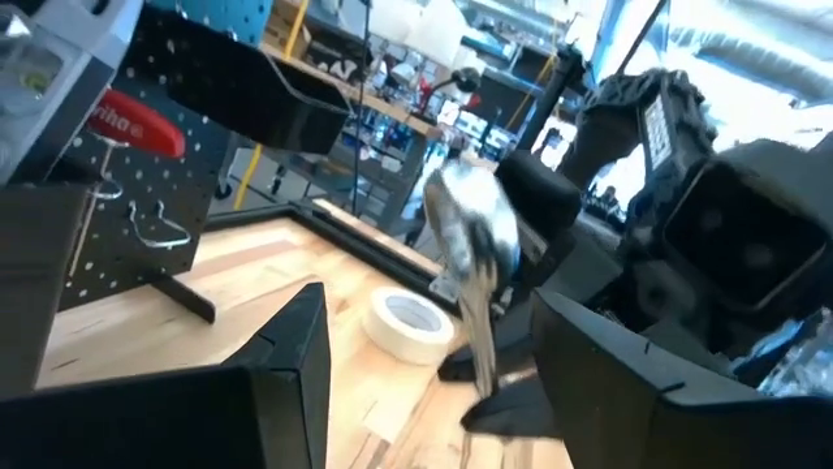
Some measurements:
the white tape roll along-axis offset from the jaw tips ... 0.33 meters.
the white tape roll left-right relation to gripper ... Left.
